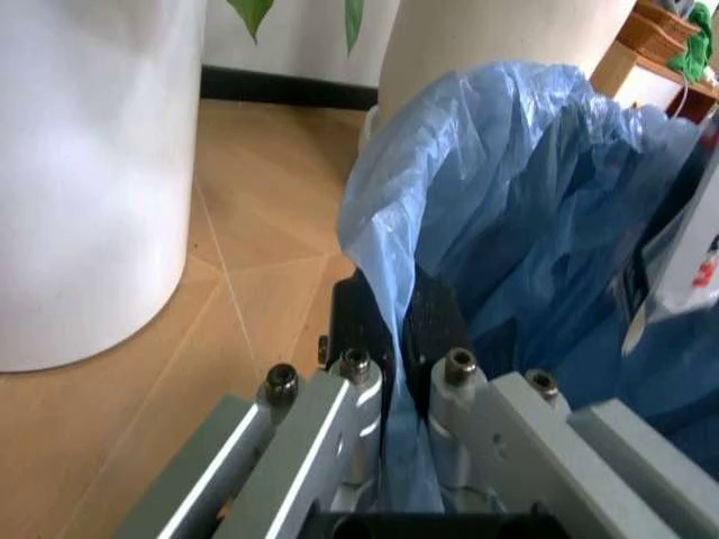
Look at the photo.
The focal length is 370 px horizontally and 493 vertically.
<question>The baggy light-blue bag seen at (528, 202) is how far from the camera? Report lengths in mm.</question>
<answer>171 mm, roughly.</answer>
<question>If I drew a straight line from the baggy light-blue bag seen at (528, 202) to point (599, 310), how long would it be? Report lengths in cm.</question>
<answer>Around 6.5 cm, point to point.</answer>
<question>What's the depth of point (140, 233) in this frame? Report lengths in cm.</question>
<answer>That's 42.1 cm.</answer>
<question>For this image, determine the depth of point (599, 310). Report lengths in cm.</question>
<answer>It's roughly 19.1 cm from the lens.</answer>
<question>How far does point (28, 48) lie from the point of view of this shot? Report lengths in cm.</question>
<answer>Maybe 26.2 cm.</answer>
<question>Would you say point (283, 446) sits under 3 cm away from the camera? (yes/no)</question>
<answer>no</answer>
